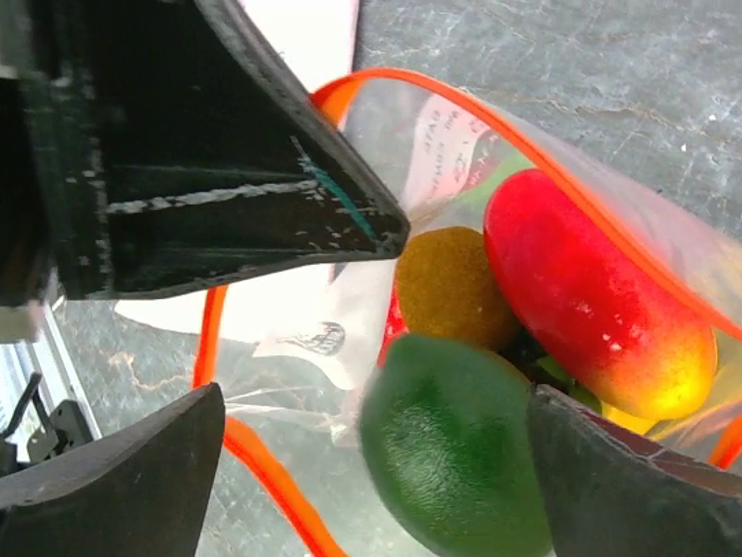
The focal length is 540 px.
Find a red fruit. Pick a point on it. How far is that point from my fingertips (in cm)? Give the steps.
Where the fingertips would meet: at (373, 391), depth ≈ 14.9 cm
Red fruit: at (601, 316), depth ≈ 18.6 cm
Ahead = object depth − fingertip depth = 18.6 − 14.9 = 3.7 cm
Right of the fingertips ≈ 7.9 cm
Down from the fingertips ≈ -2.2 cm
Straight-line distance = √(ahead² + right² + down²) = √(3.7² + 7.9² + (-2.2)²) = 9.0 cm
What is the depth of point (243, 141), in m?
0.114
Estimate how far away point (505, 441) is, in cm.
16.4
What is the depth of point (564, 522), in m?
0.119
